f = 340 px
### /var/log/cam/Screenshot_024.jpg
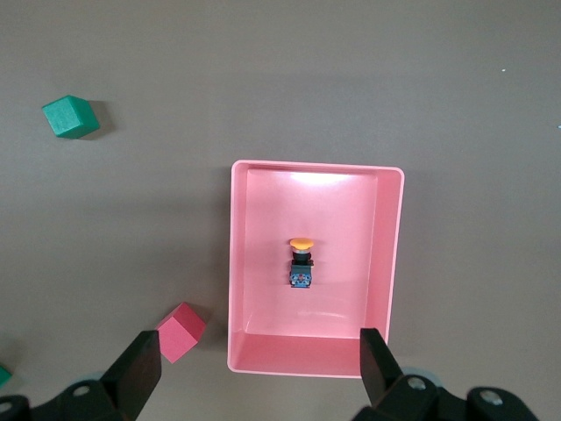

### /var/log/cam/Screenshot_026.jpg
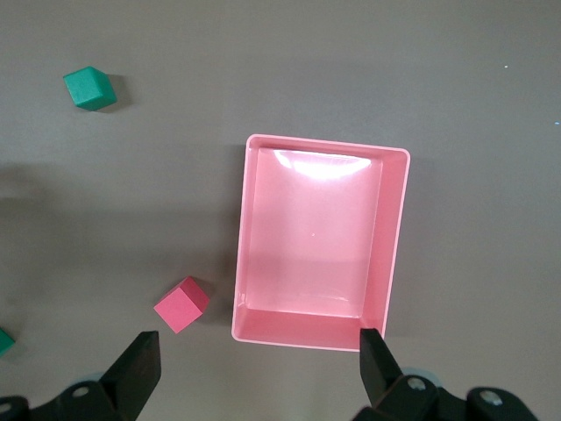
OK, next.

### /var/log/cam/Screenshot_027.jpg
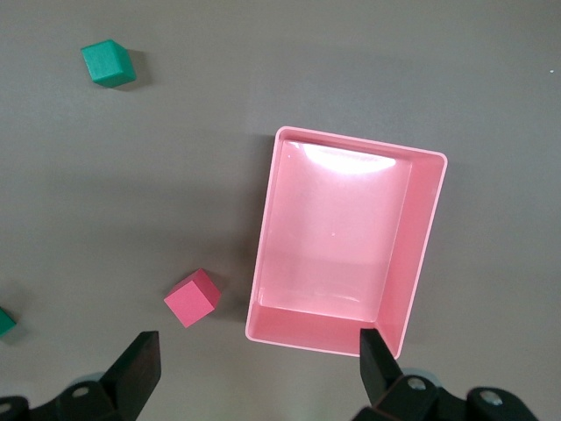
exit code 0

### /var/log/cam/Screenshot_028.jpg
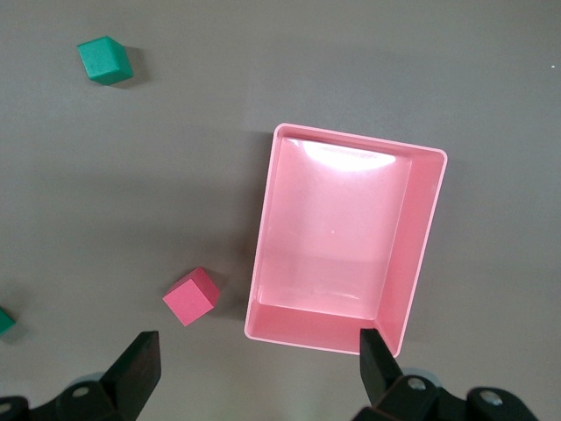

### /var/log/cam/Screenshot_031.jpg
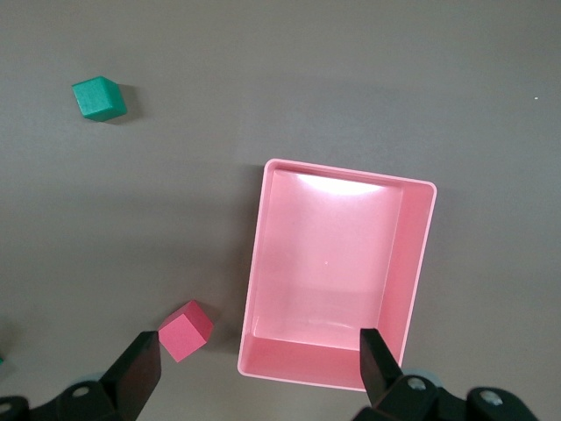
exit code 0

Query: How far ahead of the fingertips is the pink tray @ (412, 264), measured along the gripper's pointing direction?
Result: 0.331 m
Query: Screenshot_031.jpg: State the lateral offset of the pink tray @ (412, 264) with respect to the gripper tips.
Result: 0.206 m right
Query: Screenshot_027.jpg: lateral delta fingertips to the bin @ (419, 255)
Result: 0.215 m right
